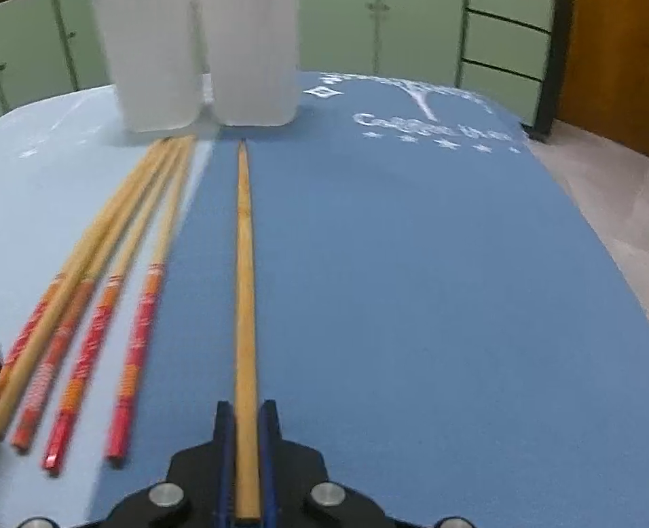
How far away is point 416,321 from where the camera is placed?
0.162 m

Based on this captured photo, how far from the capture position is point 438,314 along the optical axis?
165 millimetres

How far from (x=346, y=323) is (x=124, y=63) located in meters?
0.255

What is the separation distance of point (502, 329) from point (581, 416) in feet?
0.164

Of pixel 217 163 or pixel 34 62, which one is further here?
pixel 34 62

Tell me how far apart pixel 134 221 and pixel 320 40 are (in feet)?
5.877

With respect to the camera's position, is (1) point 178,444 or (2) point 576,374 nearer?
(1) point 178,444

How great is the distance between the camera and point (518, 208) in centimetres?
23.6

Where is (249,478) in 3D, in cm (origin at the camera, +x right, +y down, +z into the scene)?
(-1.9, 5.9, 10.3)

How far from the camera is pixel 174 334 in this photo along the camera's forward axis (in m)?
0.148

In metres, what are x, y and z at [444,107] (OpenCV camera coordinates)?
(0.115, -0.145, 0.359)

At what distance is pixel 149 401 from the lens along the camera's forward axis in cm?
12.5

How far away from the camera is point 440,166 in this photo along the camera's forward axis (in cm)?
26.5

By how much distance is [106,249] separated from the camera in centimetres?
18.1

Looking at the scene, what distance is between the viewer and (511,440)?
0.123m

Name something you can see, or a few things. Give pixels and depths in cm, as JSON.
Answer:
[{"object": "plain wooden chopstick", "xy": [244, 291], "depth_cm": 16.4}, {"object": "darker blue mat", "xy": [448, 291], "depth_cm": 17.6}]

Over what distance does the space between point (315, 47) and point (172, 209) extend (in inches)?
70.42
